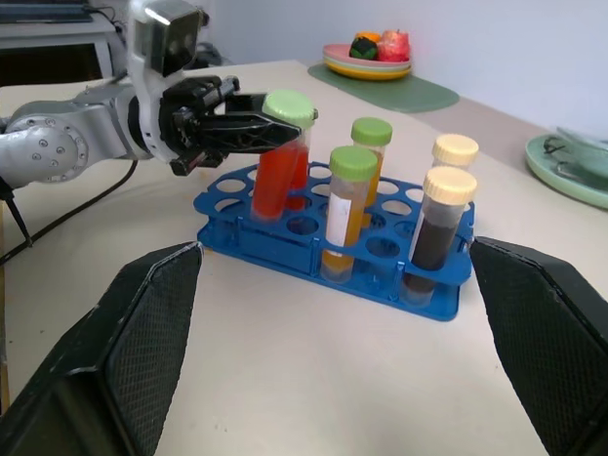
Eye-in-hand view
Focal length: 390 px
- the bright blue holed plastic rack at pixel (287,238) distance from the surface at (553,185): 37 cm
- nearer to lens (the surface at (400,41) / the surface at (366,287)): The surface at (366,287)
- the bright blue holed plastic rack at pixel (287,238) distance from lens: 33 cm
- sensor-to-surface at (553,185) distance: 48 cm
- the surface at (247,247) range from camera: 34 cm
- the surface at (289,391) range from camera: 26 cm
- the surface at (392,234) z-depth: 32 cm
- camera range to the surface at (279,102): 31 cm
